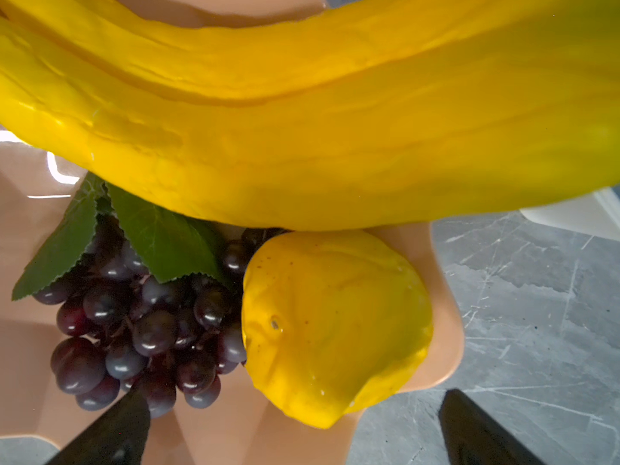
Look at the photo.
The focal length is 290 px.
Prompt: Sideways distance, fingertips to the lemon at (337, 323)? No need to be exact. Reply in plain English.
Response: The side offset from the fingertips to the lemon at (337, 323) works out to 12 mm right.

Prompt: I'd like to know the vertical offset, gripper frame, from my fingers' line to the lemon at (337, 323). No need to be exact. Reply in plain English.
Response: The up/down move of the end effector in its own frame that lines it up with the lemon at (337, 323) is 24 mm up.

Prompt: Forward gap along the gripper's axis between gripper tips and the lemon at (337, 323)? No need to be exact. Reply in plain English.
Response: Along where the gripper points, the separation between its tips and the lemon at (337, 323) is 10 mm.

